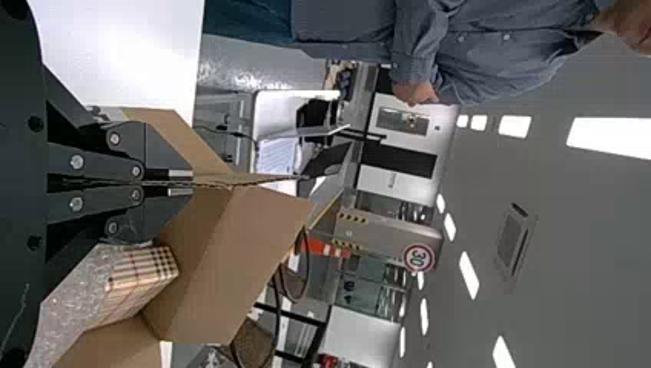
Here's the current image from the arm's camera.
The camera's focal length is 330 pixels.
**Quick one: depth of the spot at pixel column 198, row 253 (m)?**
0.26 m

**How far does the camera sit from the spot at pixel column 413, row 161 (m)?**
9.86 m

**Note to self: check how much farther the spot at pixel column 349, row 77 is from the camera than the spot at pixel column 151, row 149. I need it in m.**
5.44 m

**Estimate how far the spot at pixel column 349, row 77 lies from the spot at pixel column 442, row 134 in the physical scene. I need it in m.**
4.99 m

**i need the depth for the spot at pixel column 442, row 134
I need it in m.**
9.57 m

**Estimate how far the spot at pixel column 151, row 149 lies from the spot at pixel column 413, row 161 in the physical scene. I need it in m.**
10.10 m

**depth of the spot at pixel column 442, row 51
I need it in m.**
0.73 m

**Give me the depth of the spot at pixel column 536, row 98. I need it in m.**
4.22 m

